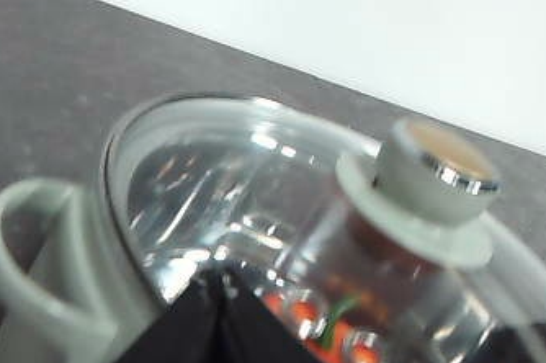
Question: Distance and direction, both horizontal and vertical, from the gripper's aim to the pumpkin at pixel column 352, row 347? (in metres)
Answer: right by 0.063; down by 0.140

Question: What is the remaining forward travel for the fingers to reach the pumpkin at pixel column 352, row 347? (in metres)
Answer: 0.178

